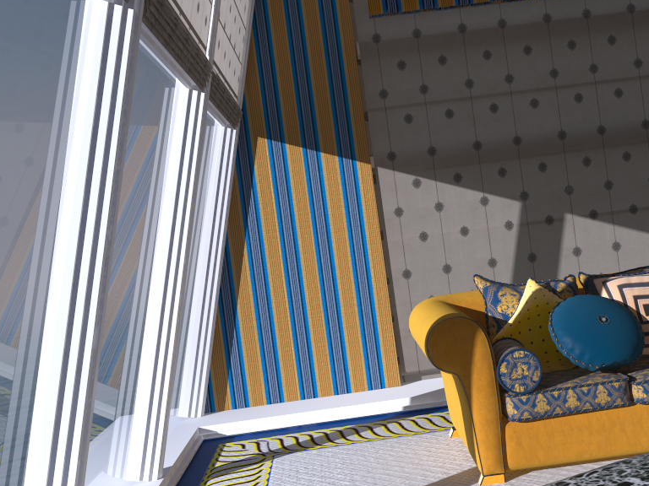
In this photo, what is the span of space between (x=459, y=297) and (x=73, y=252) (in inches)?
96.2

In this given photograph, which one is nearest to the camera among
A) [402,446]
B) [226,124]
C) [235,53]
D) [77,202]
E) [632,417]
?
[77,202]

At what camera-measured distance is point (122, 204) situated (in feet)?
78.8

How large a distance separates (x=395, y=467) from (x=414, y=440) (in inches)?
18.0

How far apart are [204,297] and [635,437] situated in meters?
3.14

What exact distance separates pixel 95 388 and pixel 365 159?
11.0 feet

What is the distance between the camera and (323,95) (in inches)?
221

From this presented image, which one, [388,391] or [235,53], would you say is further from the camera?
[388,391]

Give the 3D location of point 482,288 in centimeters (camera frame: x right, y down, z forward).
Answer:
(88, 25, 415)

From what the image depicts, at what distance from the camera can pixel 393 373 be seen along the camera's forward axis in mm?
5633

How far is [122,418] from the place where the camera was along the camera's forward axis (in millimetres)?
10285

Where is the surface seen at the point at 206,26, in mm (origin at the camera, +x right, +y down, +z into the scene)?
(-630, -1160, 4031)

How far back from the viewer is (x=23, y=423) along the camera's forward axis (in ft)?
74.1

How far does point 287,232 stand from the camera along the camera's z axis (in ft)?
18.5

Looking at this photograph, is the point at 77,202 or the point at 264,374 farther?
the point at 264,374

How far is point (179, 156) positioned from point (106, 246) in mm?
1527

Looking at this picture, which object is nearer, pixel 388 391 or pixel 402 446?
pixel 402 446

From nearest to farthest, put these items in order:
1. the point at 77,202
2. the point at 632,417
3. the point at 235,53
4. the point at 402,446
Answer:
1. the point at 77,202
2. the point at 632,417
3. the point at 402,446
4. the point at 235,53

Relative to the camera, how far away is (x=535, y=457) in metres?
3.55

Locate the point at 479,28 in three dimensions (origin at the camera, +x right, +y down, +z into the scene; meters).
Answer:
(1.18, -1.64, 5.64)

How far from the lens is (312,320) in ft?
18.5

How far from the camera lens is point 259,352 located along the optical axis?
5.64 metres

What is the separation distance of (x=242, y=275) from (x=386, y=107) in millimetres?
1665
